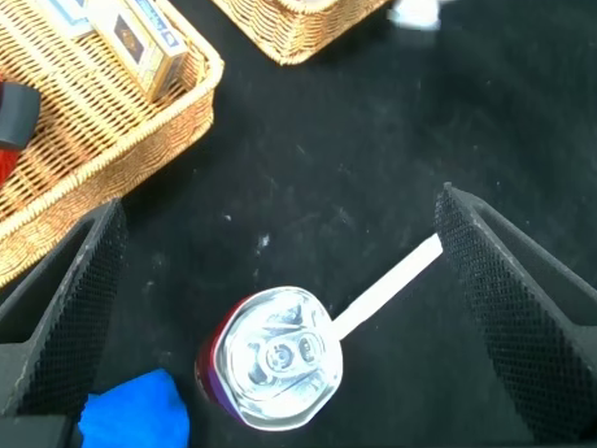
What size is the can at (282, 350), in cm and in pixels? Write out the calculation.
Real size ≈ 5.7 cm
Endpoints: (231, 415), (321, 303)
Size in pixels = √((321 − 231)² + (415 − 303)²) = 144 px
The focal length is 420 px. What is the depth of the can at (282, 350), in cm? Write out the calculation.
Depth = focal length × real size / size in pixels = 420 × 5.7 / 144 = 16.6 cm
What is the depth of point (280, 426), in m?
0.160
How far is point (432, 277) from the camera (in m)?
0.353
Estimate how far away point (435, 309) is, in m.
0.343
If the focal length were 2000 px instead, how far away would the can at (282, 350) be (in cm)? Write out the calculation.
Depth = focal length × real size / size in pixels = 2000 × 5.7 / 144 = 79.2 cm
